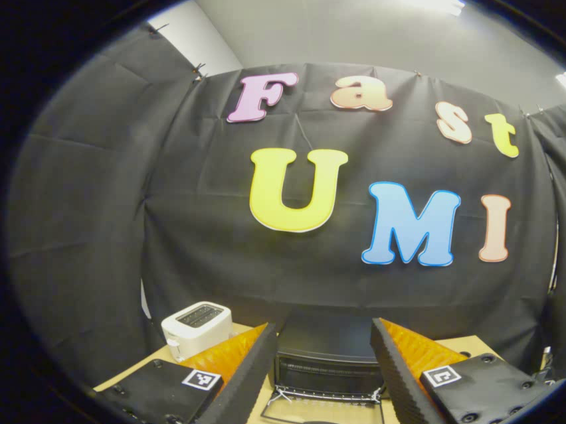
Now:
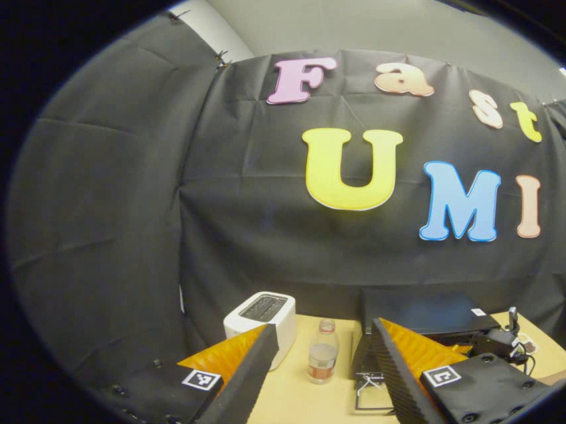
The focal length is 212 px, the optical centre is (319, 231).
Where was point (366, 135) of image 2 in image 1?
[311, 155]
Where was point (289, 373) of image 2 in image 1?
hidden
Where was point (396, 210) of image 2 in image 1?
[341, 232]
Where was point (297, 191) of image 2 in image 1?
[244, 210]
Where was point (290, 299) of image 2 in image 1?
[226, 311]
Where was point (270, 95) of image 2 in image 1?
[231, 113]
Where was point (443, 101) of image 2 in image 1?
[402, 115]
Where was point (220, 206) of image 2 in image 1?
[177, 219]
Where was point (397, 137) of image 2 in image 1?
[342, 156]
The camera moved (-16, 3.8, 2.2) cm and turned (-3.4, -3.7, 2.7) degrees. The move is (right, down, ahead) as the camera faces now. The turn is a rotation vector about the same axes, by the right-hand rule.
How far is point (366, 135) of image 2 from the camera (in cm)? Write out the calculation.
Same point in image 1: (311, 155)
Lens distortion: too large to triangulate
Depth ~ 66.0 cm
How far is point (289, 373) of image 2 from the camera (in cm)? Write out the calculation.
Same point in image 1: hidden, so can't triangulate
Depth ~ 42.4 cm
